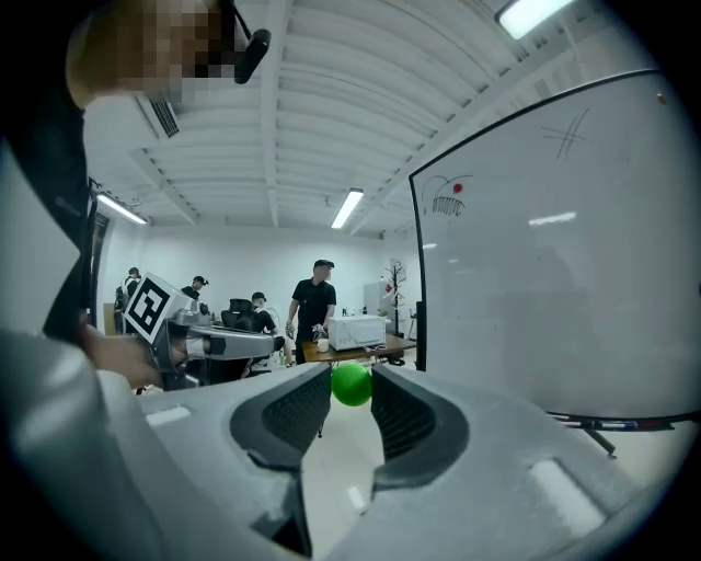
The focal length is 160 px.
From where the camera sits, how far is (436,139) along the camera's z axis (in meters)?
1.381

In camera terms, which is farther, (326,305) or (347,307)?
(347,307)

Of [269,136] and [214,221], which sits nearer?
[269,136]

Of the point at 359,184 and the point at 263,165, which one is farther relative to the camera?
the point at 359,184

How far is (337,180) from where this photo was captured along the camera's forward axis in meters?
2.247

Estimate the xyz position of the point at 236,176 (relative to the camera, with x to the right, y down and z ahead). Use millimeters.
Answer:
(-1696, -1542, 1890)

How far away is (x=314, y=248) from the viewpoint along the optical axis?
3529 mm

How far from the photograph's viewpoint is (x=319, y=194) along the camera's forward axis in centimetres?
255.4

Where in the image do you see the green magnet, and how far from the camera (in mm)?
(352, 384), 98 mm

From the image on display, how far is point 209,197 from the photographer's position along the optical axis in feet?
7.203

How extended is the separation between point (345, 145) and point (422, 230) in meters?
1.751

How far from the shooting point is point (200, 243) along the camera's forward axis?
2.715 meters

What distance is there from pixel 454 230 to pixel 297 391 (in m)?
0.617

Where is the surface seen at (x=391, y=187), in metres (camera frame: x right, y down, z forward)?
(0.592, -1.420, 2.259)

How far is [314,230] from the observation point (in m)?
3.586

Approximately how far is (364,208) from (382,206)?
46.6 cm

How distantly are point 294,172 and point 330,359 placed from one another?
7.772 ft

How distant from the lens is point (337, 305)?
352.7 cm
